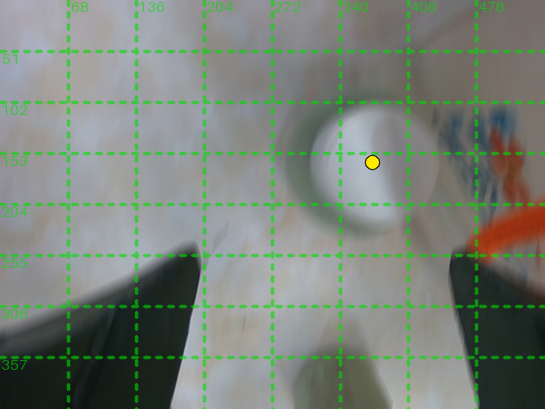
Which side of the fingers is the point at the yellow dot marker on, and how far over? 1.8 centimeters right
